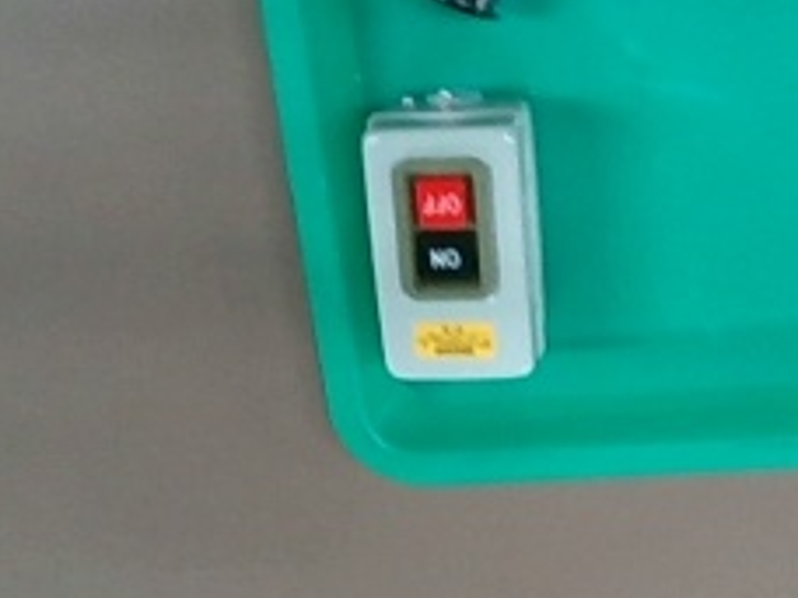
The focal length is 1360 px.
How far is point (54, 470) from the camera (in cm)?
59.4
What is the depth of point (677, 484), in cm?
56.6
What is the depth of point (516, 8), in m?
0.506
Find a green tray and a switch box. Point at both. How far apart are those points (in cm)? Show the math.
Green tray: at (775, 124), depth ≈ 51.2 cm
Switch box: at (456, 159), depth ≈ 47.4 cm
Gap across the image ≈ 11.9 cm
Depth gap = 51.2 - 47.4 = 3.8 cm
Straight-line distance = √(gap across the image² + depth gap²) = √(11.9² + 3.8²) = 12.5 cm
